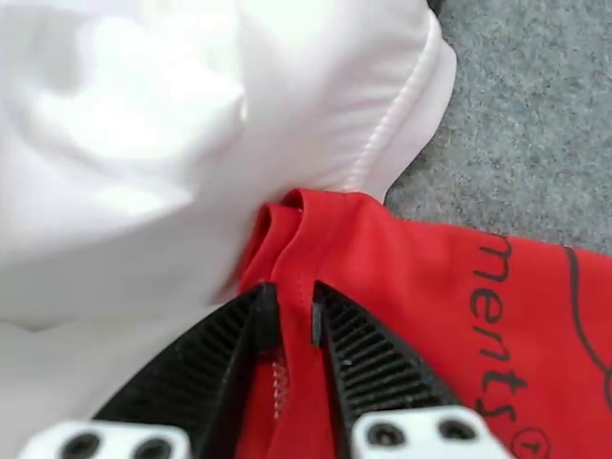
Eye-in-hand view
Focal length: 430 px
How far does the camera sit from the white shirt at (x=143, y=143)?
Options: 0.184 m | 0.115 m | 0.072 m
Answer: 0.072 m
How far does the camera sit from the spot at (x=263, y=435)?
Options: 0.059 m | 0.492 m | 0.120 m | 0.243 m
Answer: 0.120 m
How far does the camera sit from the spot at (x=281, y=210)?
Options: 0.301 m | 0.193 m | 0.123 m | 0.472 m
Answer: 0.123 m
How far does the camera sit from the spot at (x=385, y=69)?
Options: 0.121 m | 0.216 m | 0.068 m
Answer: 0.121 m
How far does the camera sit from the spot at (x=526, y=437)?
Options: 0.128 m | 0.061 m
Answer: 0.128 m
